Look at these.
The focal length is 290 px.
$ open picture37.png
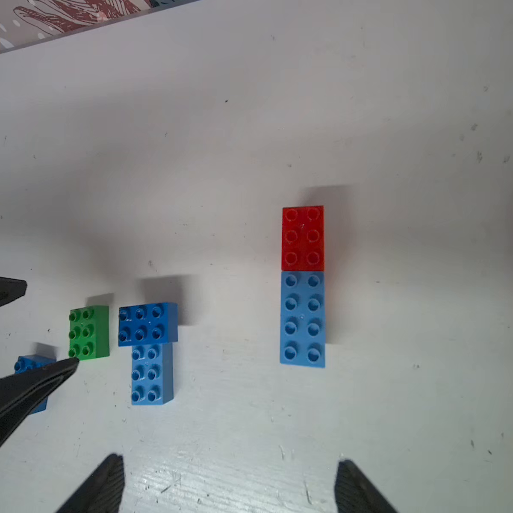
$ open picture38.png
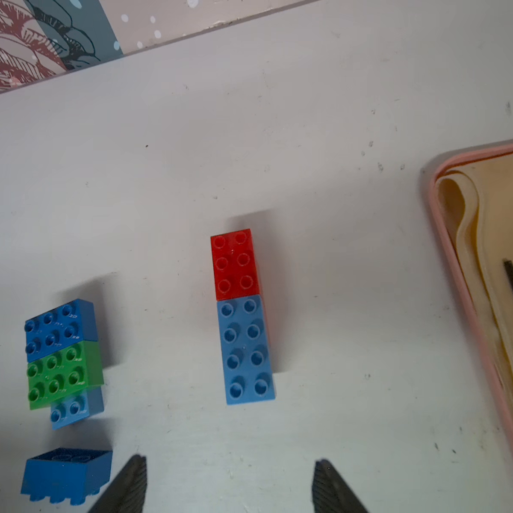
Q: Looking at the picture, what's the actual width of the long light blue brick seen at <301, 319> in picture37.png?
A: 31 millimetres
